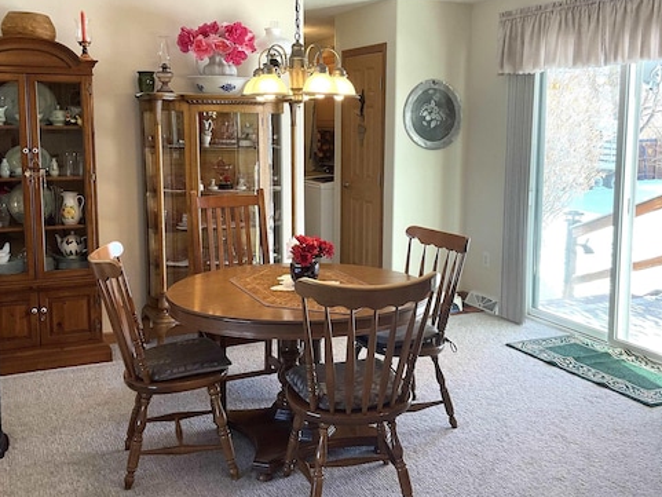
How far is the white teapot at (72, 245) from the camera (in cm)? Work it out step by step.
Edge pixels: (56, 244), (86, 244)
True span ~ 18.0 cm
Apparent span = 86 - 56 = 30 px
Focal length ~ 700 px
Distance from the camera = focal length * true span / apparent span = 700 * 18.0 / 30 = 420.0 cm
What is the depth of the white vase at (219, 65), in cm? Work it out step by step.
Edge pixels: (197, 67), (237, 67)
True span ~ 25.9 cm
Apparent span = 237 - 197 = 40 px
Distance from the camera = focal length * true span / apparent span = 700 * 25.9 / 40 = 453.2 cm
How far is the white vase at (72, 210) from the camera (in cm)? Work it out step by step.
Edge pixels: (72, 191), (72, 225)
True span ~ 20.7 cm
Apparent span = 225 - 191 = 34 px
Distance from the camera = focal length * true span / apparent span = 700 * 20.7 / 34 = 426.2 cm
